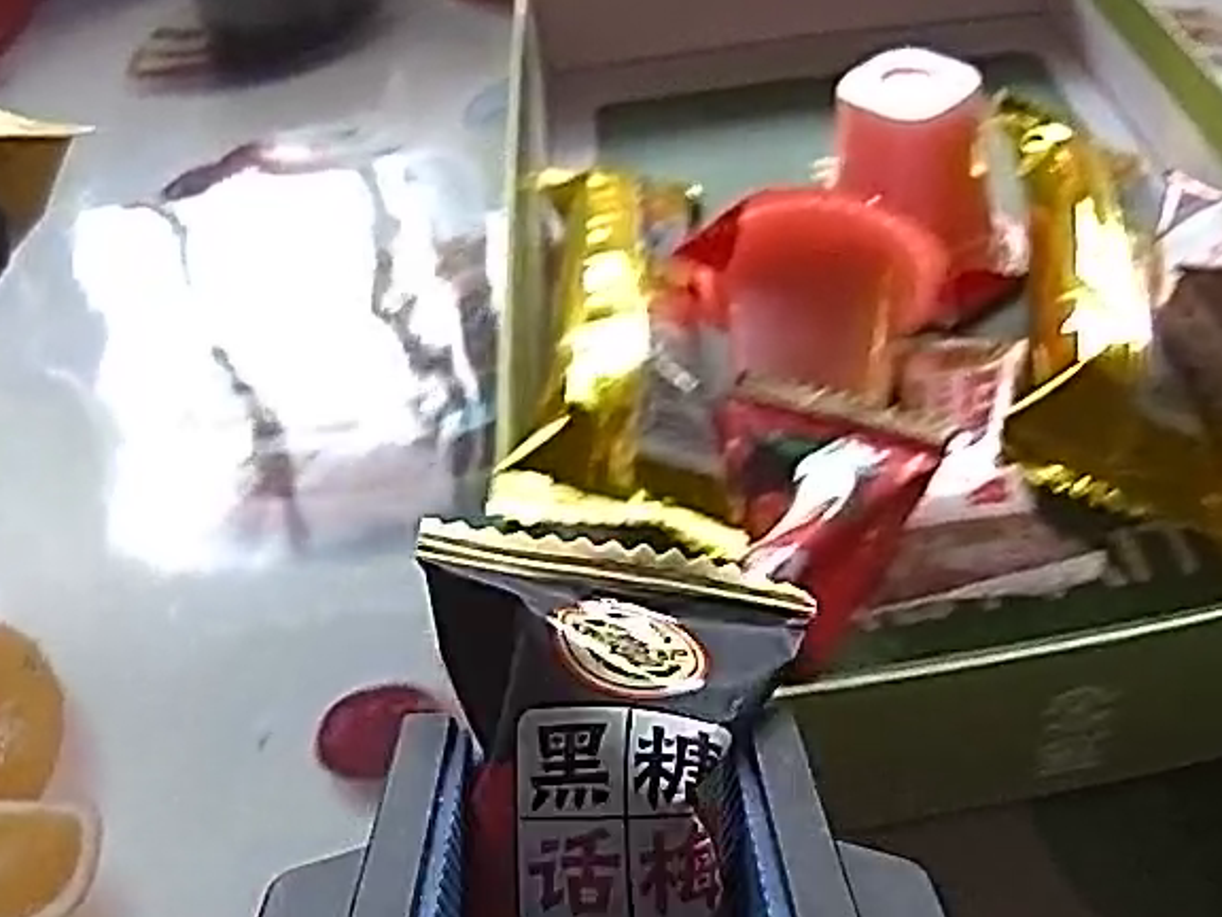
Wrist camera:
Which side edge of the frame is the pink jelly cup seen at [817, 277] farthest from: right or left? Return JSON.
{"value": "left"}
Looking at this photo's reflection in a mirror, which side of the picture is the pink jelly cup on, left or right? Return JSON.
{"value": "left"}
